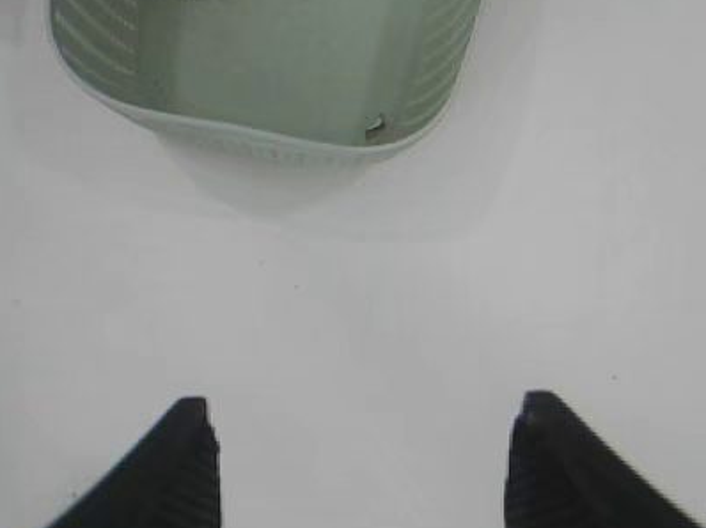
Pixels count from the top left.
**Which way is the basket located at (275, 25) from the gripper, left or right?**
Left.

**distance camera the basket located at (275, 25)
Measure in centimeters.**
About 40.4 cm.

